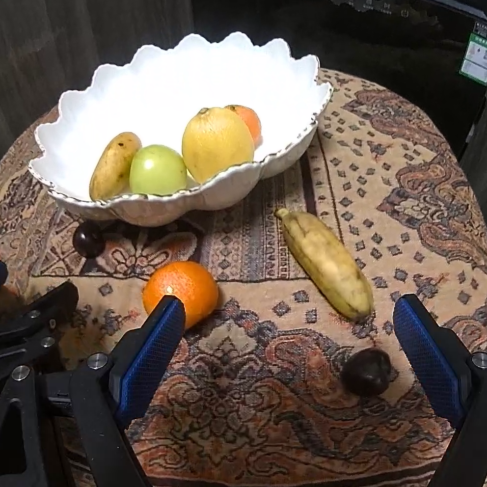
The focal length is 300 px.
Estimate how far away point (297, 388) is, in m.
0.154
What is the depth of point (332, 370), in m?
0.161
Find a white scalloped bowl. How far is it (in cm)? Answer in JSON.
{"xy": [149, 96], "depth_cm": 32.1}
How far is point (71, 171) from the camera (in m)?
0.227
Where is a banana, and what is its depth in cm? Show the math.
Pixel: (312, 243)
Endpoints: (307, 274), (344, 246)
Size in pixels = √((344 - 307)² + (274 - 246)²) = 46 px
Real size ≈ 2.9 cm
Depth = focal length · real size / size in pixels = 300 · 2.9 / 46 = 18.9 cm
